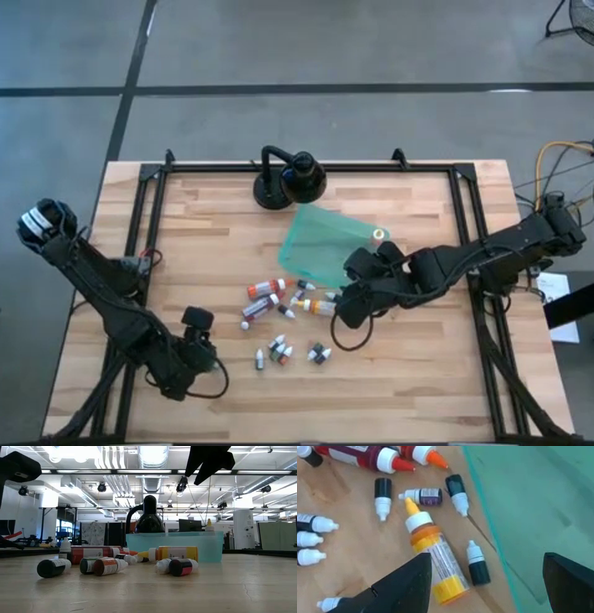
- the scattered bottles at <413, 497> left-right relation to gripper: left
